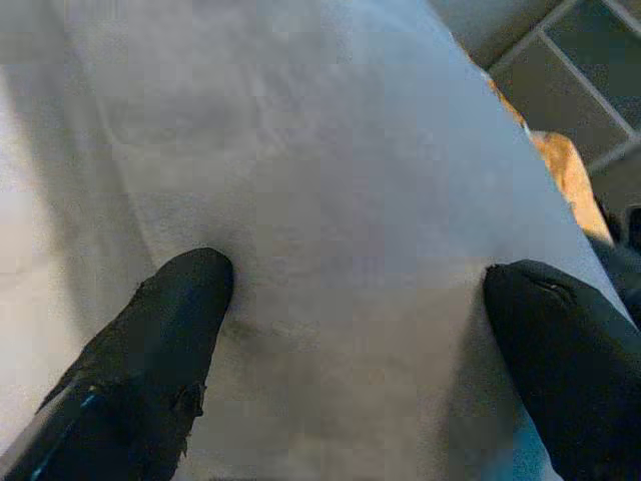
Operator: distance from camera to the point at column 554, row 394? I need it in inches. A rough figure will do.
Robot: 3in
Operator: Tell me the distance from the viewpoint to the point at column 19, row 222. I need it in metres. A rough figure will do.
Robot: 0.18m
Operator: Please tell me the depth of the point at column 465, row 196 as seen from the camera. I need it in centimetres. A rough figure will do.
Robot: 10cm
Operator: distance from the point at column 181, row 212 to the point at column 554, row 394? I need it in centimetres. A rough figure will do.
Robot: 9cm
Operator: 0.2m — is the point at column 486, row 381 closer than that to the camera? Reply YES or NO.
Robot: YES
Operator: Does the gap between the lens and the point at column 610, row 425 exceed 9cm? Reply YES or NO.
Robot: NO
